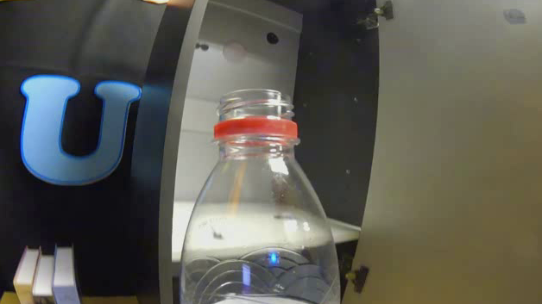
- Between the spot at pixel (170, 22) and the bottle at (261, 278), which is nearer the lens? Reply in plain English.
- Checking the bottle at (261, 278) against the spot at pixel (170, 22), the one with less depth is the bottle at (261, 278).
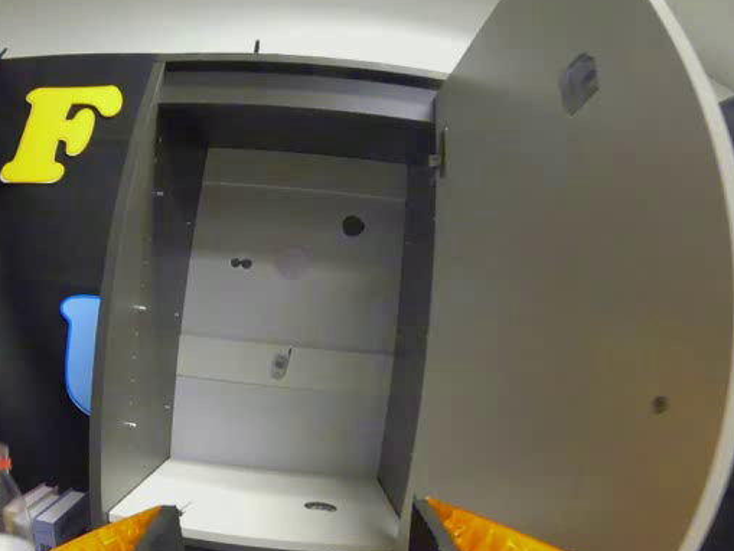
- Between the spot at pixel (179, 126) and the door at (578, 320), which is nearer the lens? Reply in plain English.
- Checking the door at (578, 320) against the spot at pixel (179, 126), the one with less depth is the door at (578, 320).
